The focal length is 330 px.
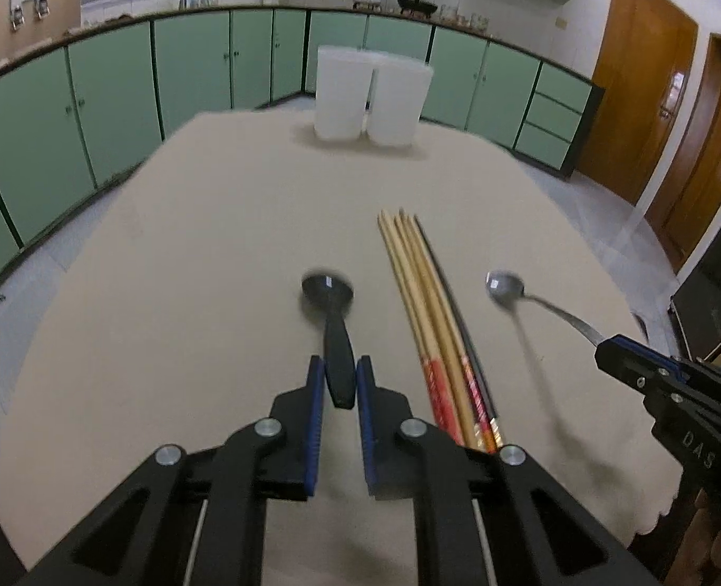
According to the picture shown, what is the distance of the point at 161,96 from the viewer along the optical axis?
110.5cm

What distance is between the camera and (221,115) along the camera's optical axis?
450 mm

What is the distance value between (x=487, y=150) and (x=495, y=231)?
0.262 m

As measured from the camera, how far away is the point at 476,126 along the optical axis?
6.319 ft

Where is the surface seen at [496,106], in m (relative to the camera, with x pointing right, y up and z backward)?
(0.928, 1.229, -1.763)

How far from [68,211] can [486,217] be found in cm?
149.4

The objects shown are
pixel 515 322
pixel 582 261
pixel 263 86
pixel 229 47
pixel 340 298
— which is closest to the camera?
pixel 340 298

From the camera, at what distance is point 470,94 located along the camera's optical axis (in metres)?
1.782

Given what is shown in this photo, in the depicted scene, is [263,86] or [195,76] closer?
[195,76]

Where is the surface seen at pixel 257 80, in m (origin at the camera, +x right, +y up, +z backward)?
(-0.628, 1.348, -1.659)

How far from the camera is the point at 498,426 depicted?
17.6cm

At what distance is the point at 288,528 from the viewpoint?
126 millimetres

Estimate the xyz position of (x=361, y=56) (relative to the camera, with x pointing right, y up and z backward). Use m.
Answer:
(0.007, 0.321, -0.357)

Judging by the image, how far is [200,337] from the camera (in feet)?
0.620

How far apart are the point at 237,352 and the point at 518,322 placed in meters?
0.209

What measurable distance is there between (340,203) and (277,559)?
29.0 cm

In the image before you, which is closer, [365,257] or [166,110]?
[365,257]

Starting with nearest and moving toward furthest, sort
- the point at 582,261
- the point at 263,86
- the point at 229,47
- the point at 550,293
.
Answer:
the point at 550,293, the point at 582,261, the point at 229,47, the point at 263,86

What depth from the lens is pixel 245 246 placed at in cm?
24.9

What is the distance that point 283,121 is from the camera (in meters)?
0.442

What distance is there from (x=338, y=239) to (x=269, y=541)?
0.226m

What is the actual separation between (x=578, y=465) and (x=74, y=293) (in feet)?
1.315

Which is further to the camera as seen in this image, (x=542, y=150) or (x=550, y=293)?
(x=542, y=150)
